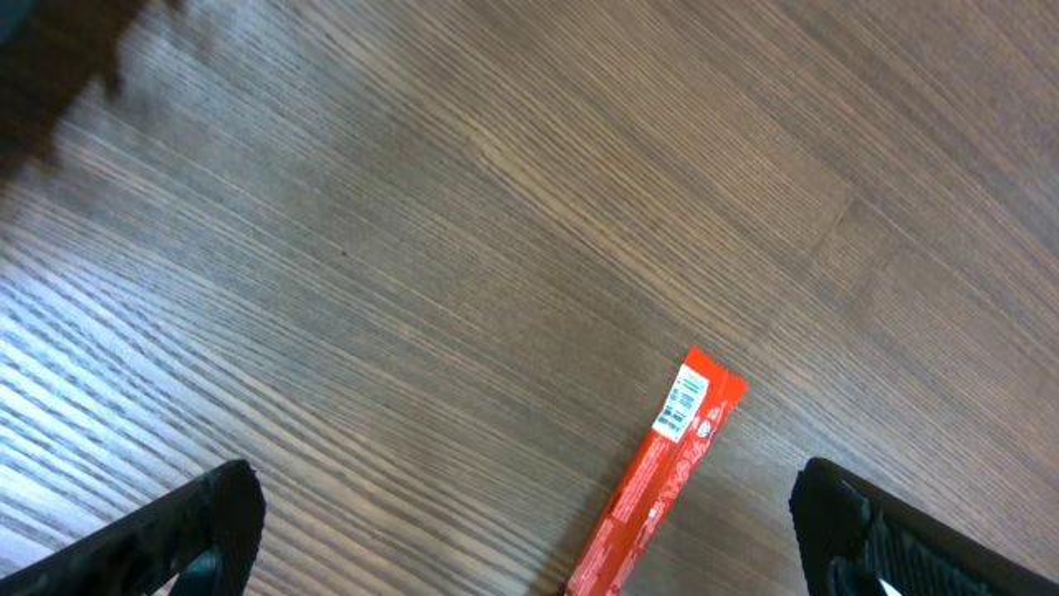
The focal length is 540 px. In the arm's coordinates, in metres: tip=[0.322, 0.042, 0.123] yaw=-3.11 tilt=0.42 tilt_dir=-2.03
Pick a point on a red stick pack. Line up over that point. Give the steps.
Red stick pack: at (707, 389)
Going straight down, the gripper lands at: (463, 348)
Gap right in the image ≈ 0.114 m
Gap up in the image ≈ -0.023 m
Image right, in the arm's axes = (cos(yaw), sin(yaw)) = (cos(-3.11), sin(-3.11)) = (-1.000, -0.032)
Image up, in the arm's axes = (-sin(yaw), cos(yaw)) = (0.032, -1.000)
Move = gap right · image right + gap up · image up = 0.114 · (-1.000, -0.032) + (-0.023) · (0.032, -1.000) = (-0.115, 0.019) m
Target = tip + move = (0.322, 0.042) + (-0.115, 0.019) = (0.207, 0.061) m
Length of the move = √((-0.115)² + 0.019²) = 0.117 m
Lined up to begin with (within 0.02 m)? 0.117 ≥ 0.02, so no
